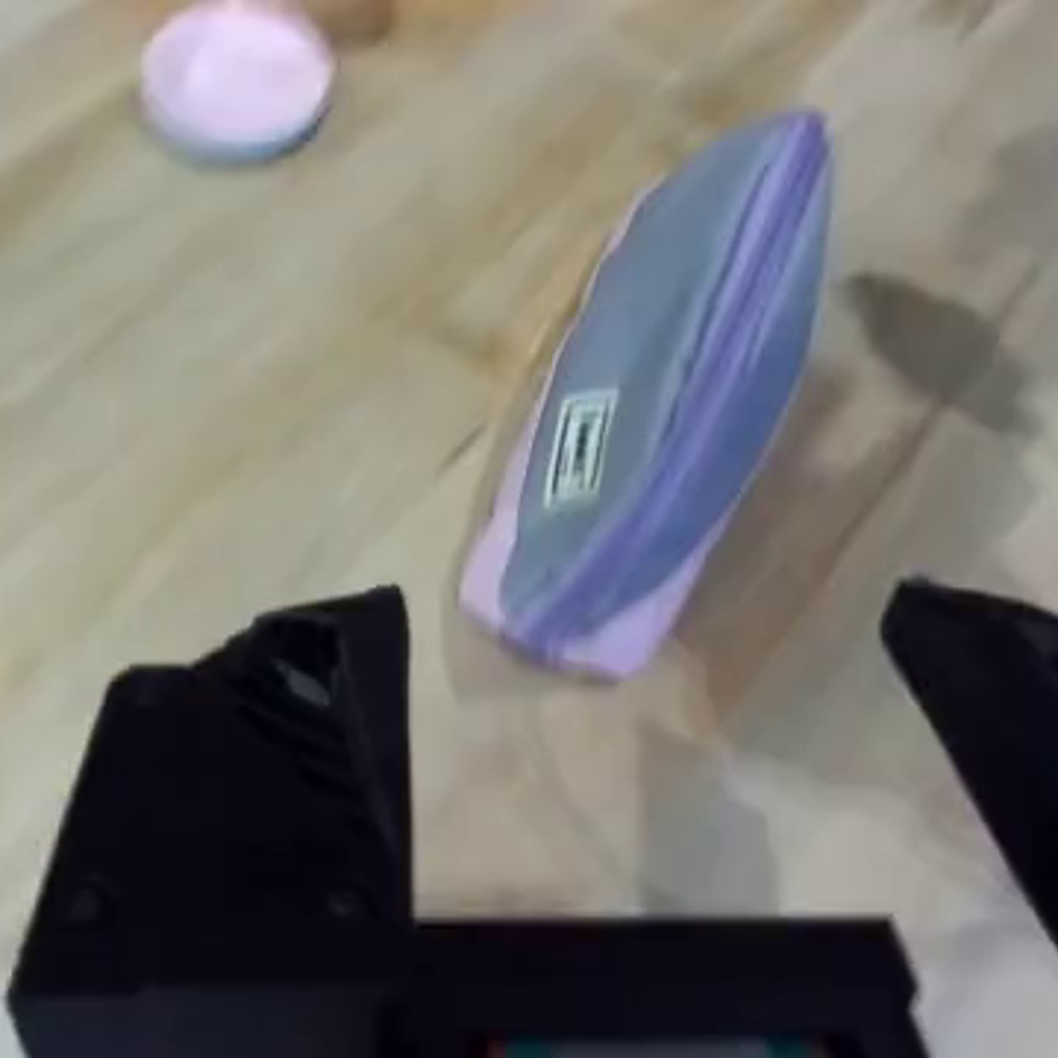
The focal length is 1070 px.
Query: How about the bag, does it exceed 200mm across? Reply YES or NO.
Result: NO
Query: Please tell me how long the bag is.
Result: 208mm
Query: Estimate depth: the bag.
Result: 317mm
